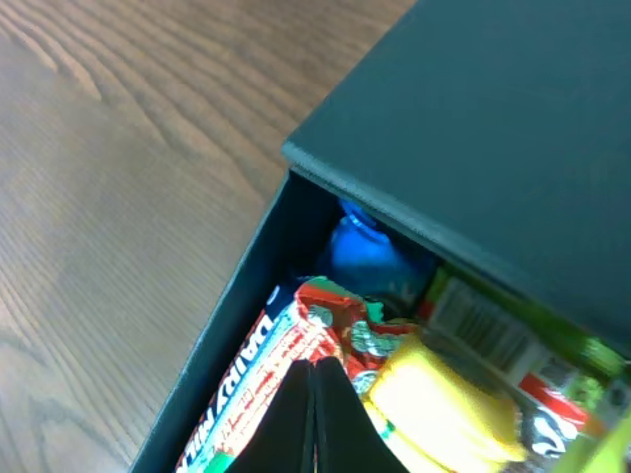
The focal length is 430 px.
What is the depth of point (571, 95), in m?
0.125
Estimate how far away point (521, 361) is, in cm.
14.8
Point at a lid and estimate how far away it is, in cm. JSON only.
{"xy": [525, 126], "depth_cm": 12.2}
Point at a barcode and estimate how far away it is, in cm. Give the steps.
Pixel: (472, 319)
Endpoints: (468, 346), (496, 306)
Size in the image = √((496 − 468)² + (346 − 306)²) = 49 px
Actual size ≈ 1.8 cm
Depth = focal length × actual size / size in the image = 430 × 1.8 / 49 = 15.8 cm
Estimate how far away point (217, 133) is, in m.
0.249
